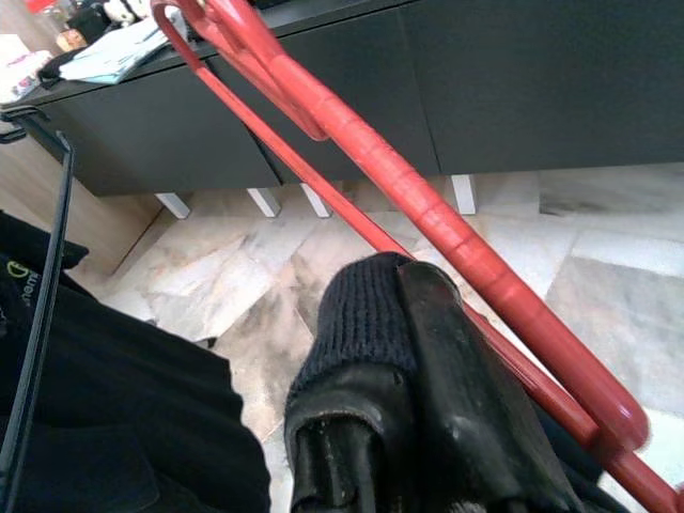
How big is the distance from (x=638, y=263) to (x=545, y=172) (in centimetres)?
30.1

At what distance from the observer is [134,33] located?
0.953 meters

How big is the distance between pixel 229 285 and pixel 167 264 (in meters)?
0.303

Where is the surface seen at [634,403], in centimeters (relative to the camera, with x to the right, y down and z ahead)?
(5.3, 2.8, 7.7)

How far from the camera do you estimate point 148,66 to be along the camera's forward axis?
2.833 ft

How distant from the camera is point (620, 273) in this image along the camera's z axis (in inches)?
30.81

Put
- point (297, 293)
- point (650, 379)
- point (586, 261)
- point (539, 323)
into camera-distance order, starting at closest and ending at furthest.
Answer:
1. point (539, 323)
2. point (650, 379)
3. point (586, 261)
4. point (297, 293)

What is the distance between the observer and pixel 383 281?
0.078 m

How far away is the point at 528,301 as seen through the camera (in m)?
0.078

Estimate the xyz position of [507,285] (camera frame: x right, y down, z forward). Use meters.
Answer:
(0.030, 0.007, 0.078)

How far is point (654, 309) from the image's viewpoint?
2.365 ft

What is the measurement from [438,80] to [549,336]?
25.87 inches

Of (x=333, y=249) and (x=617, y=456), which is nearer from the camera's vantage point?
(x=617, y=456)

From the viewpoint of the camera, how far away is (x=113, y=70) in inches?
33.84

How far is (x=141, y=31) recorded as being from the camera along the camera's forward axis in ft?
3.060

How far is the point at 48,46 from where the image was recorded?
1252mm

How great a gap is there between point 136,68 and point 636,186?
1056 mm

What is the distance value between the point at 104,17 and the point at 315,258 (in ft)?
2.842

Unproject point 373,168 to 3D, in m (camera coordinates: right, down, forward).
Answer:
(0.007, -0.017, 0.088)

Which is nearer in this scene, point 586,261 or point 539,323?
point 539,323

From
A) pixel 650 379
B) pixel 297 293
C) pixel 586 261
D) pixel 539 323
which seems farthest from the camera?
pixel 297 293

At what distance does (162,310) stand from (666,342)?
1155 mm

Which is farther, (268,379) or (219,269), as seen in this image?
(219,269)
